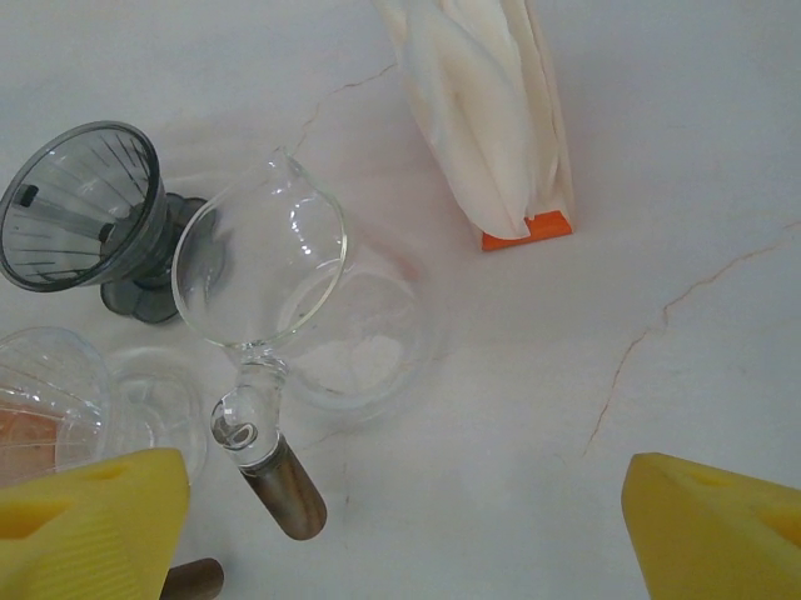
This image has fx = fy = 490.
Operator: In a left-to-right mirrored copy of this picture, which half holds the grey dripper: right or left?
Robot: right
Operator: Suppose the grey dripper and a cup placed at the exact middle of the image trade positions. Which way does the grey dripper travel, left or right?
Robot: right
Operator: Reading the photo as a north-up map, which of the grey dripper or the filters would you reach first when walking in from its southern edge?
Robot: the grey dripper
